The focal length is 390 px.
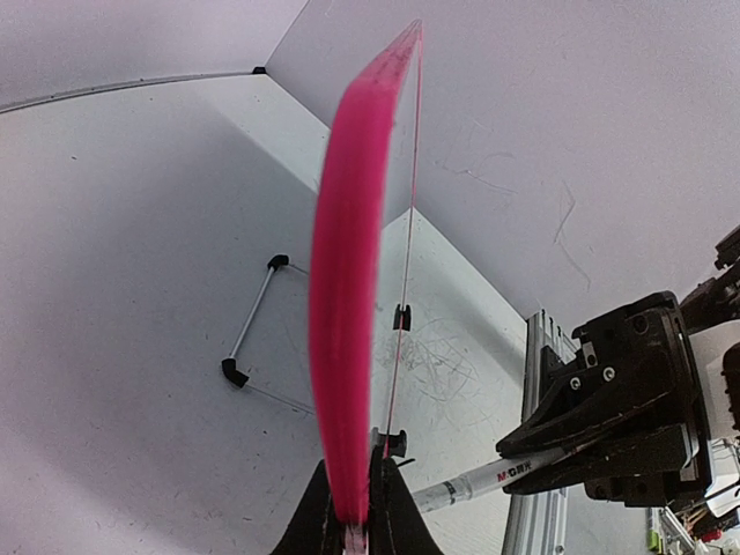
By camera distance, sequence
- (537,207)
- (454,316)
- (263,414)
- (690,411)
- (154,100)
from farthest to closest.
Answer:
1. (537,207)
2. (454,316)
3. (154,100)
4. (263,414)
5. (690,411)

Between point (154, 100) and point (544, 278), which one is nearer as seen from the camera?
point (154, 100)

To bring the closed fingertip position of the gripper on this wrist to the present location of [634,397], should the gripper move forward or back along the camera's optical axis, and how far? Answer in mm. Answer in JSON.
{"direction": "forward", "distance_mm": 30}

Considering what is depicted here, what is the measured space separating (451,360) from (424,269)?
15.6 centimetres

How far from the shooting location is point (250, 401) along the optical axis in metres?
0.291

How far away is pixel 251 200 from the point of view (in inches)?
17.36

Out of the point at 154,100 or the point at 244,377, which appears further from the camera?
the point at 154,100

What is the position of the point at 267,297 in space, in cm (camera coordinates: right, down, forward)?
(-8.8, 2.6, 36.8)

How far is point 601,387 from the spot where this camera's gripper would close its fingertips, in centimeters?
10.7

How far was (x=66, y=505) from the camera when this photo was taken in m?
0.160

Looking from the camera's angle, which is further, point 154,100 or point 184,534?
point 154,100

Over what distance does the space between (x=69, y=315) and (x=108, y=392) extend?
6.6 centimetres

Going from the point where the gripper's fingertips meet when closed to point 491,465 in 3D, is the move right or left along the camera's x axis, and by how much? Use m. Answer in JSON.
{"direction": "right", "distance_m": 0.046}

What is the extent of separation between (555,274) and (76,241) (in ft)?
2.439

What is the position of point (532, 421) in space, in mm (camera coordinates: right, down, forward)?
(70, 62, 143)

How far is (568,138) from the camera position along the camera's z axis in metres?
0.584

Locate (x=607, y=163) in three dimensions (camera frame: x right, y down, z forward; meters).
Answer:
(0.428, -0.184, 0.573)

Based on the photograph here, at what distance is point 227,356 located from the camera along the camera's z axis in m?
0.303

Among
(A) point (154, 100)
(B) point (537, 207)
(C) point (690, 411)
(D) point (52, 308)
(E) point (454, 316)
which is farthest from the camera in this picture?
(B) point (537, 207)

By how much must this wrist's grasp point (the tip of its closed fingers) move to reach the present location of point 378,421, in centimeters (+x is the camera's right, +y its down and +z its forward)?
(1.7, 9.2, 26.2)

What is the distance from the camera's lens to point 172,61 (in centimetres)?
49.8

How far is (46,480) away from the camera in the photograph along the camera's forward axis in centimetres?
16.1

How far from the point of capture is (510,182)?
2.155ft

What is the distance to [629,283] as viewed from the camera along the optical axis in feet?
2.092

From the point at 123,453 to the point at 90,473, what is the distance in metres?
0.027

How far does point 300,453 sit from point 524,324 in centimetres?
55.4

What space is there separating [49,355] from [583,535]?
0.658m
